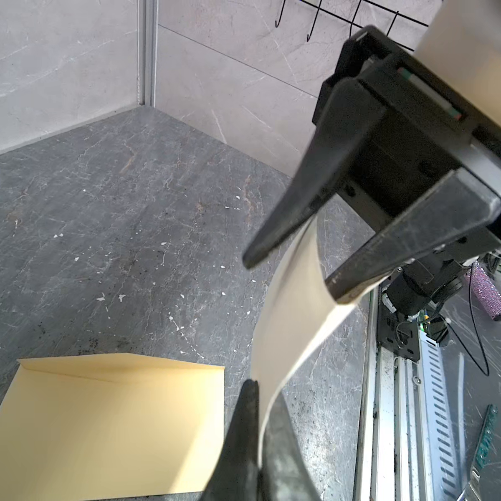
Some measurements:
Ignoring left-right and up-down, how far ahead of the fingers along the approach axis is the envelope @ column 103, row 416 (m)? 0.121 m or so.
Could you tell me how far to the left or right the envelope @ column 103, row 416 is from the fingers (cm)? For the envelope @ column 103, row 416: 16.1 cm left.
